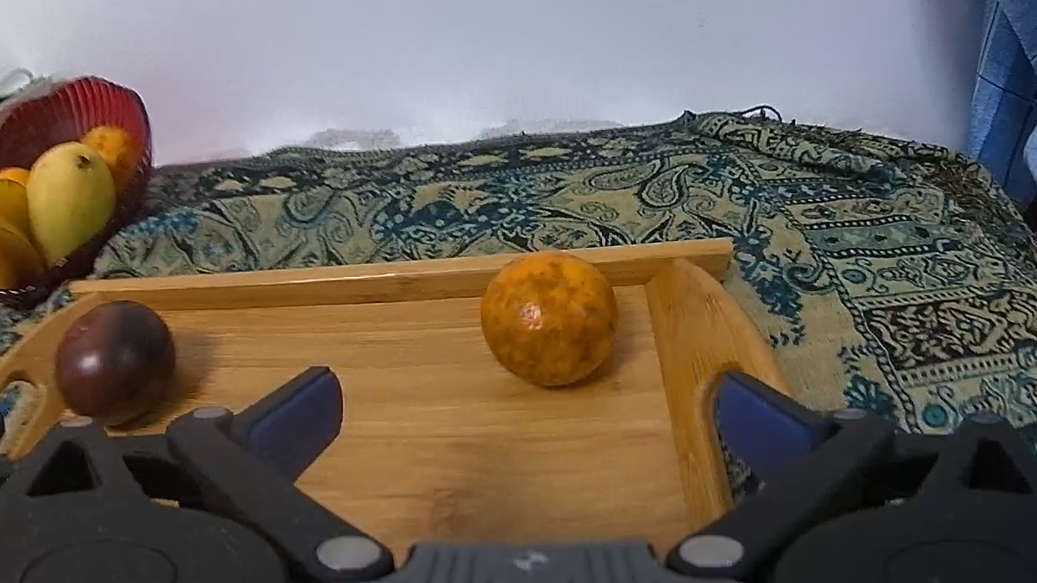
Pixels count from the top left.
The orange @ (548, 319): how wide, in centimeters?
5.2 centimeters

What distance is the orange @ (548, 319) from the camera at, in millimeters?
219 millimeters

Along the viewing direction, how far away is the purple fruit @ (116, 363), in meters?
0.220 meters

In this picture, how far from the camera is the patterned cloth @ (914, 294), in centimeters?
27.7 centimeters

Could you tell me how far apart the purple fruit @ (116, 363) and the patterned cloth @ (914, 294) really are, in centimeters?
38.2 centimeters

